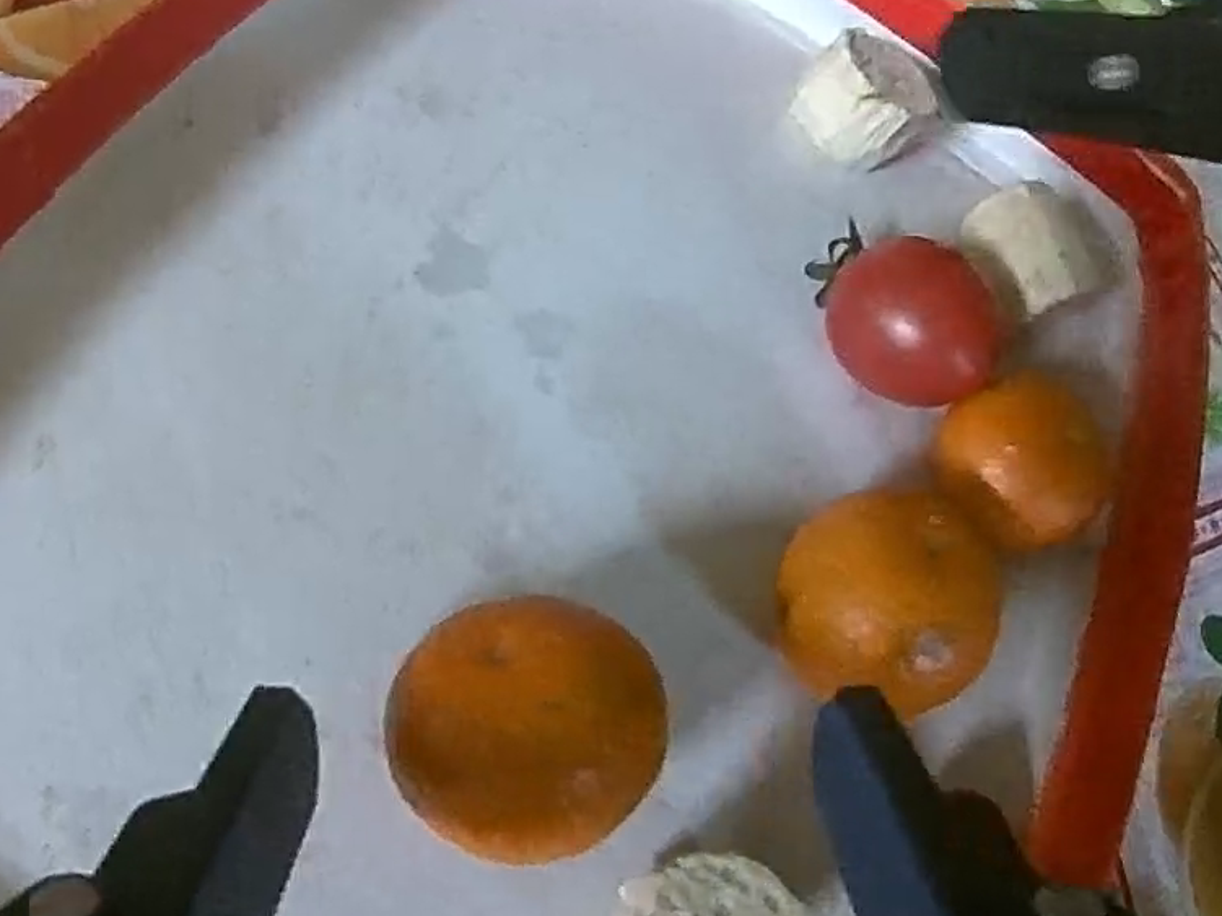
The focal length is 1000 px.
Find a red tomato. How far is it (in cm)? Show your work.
Position in the image: (915, 319)
Edge pixels: (905, 236), (920, 406)
Apparent size = √((920 − 905)² + (406 − 236)²) = 171 px
Real size ≈ 3.0 cm
Distance from the camera = focal length × real size / apparent size = 1000 × 3.0 / 171 = 17.5 cm
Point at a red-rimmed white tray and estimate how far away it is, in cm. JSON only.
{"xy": [391, 290], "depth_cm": 16.8}
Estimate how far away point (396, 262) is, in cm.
17.1
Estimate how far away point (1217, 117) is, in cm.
8.1
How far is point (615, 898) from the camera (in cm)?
13.5
